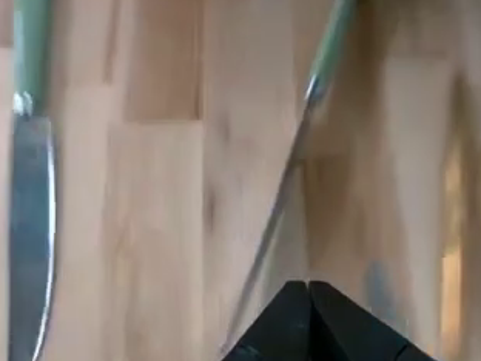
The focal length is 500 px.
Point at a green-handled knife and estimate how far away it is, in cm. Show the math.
Location: (33, 151)
Edges: (12, 162), (55, 163)
Span in pixels = √((55 − 12)² + (163 − 162)²) = 43 px
Real span ≈ 2.0 cm
Depth = focal length × real span ÷ span in pixels = 500 × 2.0 ÷ 43 = 23.3 cm
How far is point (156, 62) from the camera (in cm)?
24.9
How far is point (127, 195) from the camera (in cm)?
22.6
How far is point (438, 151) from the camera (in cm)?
23.6
